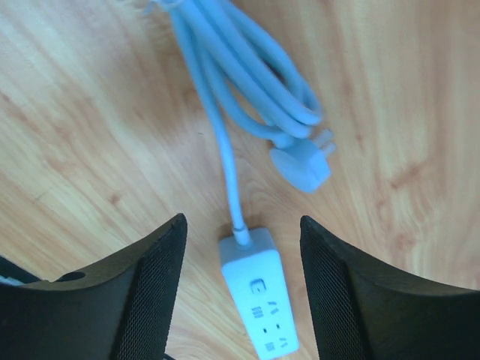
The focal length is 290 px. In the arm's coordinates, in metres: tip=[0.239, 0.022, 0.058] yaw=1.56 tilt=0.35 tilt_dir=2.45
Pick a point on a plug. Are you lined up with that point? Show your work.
Plug: pixel (301, 163)
Where the gripper would land: (229, 179)
Gap right in the image ≈ 0.039 m
Gap up in the image ≈ 0.016 m
Image right, in the arm's axes = (cos(yaw), sin(yaw)) = (cos(1.56), sin(1.56)) = (0.011, 1.000)
Image up, in the arm's axes = (-sin(yaw), cos(yaw)) = (-1.000, 0.011)
Move = gap right · image right + gap up · image up = 0.039 · (0.011, 1.000) + 0.016 · (-1.000, 0.011) = (-0.016, 0.039) m
New position = tip + move = (0.239, 0.022) + (-0.016, 0.039) = (0.223, 0.061) m
Distance to move = √((-0.016)² + 0.039²) = 0.042 m
Lined up (within 0.02 m)? 0.042 ≥ 0.02, so no
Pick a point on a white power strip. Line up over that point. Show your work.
White power strip: pixel (252, 271)
Where the gripper would land: (229, 179)
Gap right in the image ≈ 0.013 m
Gap up in the image ≈ -0.074 m
Image right, in the arm's axes = (cos(yaw), sin(yaw)) = (cos(1.56), sin(1.56)) = (0.011, 1.000)
Image up, in the arm's axes = (-sin(yaw), cos(yaw)) = (-1.000, 0.011)
Move = gap right · image right + gap up · image up = 0.013 · (0.011, 1.000) + (-0.074) · (-1.000, 0.011) = (0.074, 0.012) m
New position = tip + move = (0.239, 0.022) + (0.074, 0.012) = (0.313, 0.034) m
Distance to move = √(0.074² + 0.012²) = 0.075 m
Lined up already (within 0.02 m)? 0.075 ≥ 0.02, so no
